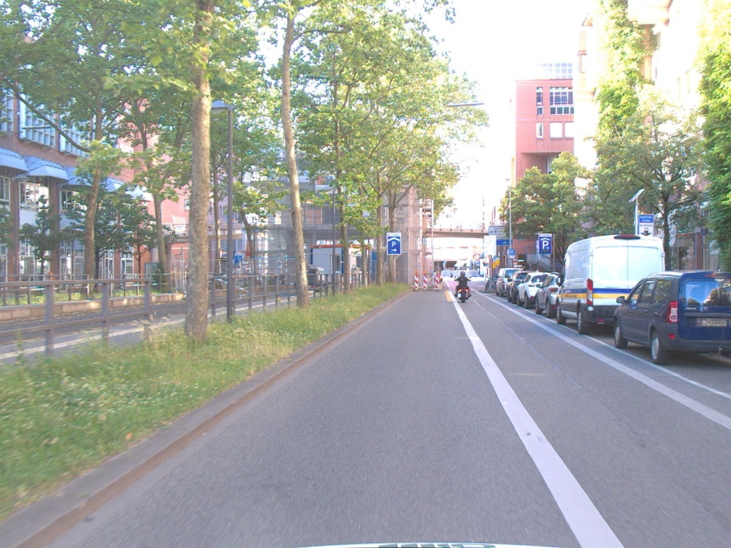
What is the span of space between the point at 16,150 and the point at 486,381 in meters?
50.8

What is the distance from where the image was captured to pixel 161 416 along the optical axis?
6.99 metres

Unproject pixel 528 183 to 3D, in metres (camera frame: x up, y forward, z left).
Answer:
(7.02, 59.28, -13.24)

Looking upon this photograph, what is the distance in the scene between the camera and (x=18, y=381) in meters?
7.01

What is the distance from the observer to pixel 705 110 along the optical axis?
27257 mm

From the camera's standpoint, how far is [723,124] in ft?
83.7

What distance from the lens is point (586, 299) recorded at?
18626mm

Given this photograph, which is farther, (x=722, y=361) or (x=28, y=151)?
(x=28, y=151)

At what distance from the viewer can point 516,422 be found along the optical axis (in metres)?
7.45

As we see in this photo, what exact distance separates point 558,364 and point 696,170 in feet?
70.7

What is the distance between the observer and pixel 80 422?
20.4 feet

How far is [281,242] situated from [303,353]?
201 ft

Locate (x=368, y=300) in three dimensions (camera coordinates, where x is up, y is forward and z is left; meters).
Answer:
(-0.98, 28.66, -0.10)

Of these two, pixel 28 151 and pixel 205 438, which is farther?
pixel 28 151

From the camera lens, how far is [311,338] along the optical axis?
571 inches

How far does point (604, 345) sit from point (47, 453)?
12707 mm

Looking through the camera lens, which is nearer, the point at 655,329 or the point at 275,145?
the point at 655,329

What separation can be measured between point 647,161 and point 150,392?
2915 cm

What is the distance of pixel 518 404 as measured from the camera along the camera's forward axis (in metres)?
8.61

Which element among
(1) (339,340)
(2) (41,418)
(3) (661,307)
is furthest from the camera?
(1) (339,340)

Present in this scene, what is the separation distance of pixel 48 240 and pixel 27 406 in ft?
150

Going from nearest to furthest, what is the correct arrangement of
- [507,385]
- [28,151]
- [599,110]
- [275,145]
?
[507,385], [599,110], [28,151], [275,145]

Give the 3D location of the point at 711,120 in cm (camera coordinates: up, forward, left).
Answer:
(538, 2650, -1268)
